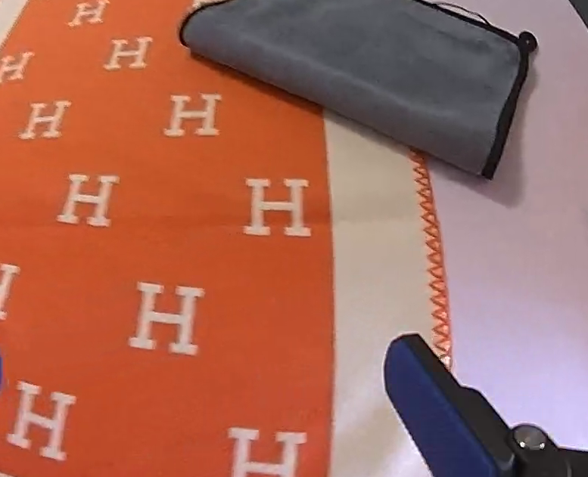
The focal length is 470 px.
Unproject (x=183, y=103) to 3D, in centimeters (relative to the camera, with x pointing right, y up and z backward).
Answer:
(-9.3, 11.6, -37.7)

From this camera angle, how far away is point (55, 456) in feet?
0.81

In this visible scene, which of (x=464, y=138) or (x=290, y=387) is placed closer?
(x=290, y=387)

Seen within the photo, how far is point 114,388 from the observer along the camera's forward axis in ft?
0.88

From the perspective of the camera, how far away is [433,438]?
3.68 inches

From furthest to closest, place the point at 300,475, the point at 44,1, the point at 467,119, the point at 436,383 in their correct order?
the point at 44,1 > the point at 467,119 > the point at 300,475 > the point at 436,383

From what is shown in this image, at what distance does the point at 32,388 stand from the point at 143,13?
40.1 centimetres

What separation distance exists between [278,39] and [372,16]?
103mm

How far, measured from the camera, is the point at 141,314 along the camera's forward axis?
29.2 centimetres

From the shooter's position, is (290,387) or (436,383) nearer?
(436,383)

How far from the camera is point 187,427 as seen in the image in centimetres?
25.8

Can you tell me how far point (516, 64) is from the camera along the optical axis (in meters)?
0.37

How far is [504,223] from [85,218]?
1.027ft

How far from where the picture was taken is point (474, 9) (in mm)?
429

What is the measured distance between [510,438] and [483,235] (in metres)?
0.25

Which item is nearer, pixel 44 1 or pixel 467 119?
pixel 467 119

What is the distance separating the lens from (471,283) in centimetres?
29.5

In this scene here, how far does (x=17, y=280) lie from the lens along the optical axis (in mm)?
304

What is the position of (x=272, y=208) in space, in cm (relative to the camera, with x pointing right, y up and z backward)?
(-1.5, 2.1, -32.6)

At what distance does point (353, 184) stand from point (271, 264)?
0.09 meters

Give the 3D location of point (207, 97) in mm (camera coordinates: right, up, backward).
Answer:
(-72, 121, -379)

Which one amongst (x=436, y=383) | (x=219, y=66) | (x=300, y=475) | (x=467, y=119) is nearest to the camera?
(x=436, y=383)

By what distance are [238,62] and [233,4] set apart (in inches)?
3.54
